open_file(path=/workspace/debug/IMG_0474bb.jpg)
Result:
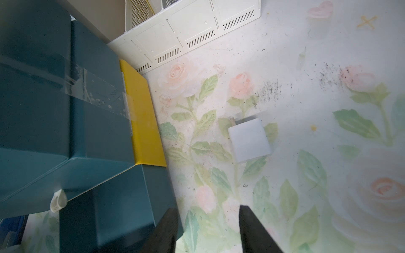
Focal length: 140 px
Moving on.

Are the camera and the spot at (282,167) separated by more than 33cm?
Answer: No.
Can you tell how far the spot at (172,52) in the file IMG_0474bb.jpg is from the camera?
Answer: 31.5cm.
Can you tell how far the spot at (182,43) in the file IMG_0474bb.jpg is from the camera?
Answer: 30.1cm.
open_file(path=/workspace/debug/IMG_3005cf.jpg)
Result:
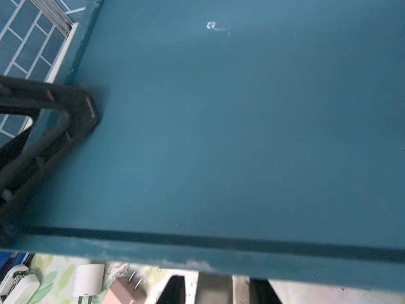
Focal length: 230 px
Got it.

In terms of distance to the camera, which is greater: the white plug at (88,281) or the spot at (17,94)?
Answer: The white plug at (88,281).
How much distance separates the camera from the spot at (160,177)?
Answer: 8.6cm.
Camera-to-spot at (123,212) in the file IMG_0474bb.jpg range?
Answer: 27.2cm.
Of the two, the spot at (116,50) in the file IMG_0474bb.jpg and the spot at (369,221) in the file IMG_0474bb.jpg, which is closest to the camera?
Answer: The spot at (369,221) in the file IMG_0474bb.jpg.
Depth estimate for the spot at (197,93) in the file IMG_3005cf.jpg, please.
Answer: 9.6cm.
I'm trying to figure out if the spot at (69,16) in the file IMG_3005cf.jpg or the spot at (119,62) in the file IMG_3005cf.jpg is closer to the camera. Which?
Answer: The spot at (119,62) in the file IMG_3005cf.jpg.
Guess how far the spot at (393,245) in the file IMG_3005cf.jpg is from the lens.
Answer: 5.6cm.
